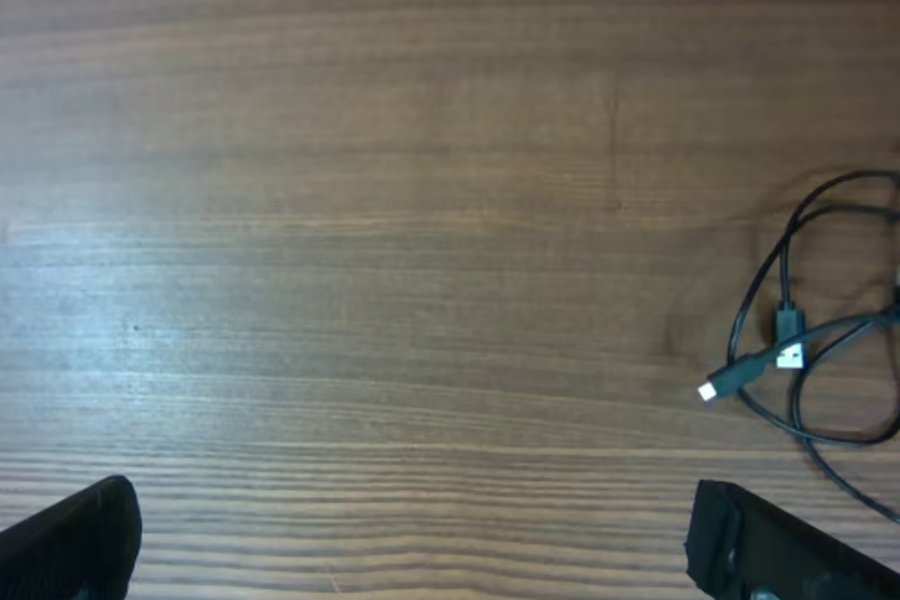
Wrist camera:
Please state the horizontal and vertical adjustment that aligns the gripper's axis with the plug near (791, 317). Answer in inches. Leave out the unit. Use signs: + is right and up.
[7.5, -2.5]
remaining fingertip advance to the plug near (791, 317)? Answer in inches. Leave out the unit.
7.9
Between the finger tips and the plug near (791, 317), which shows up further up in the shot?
the plug near (791, 317)
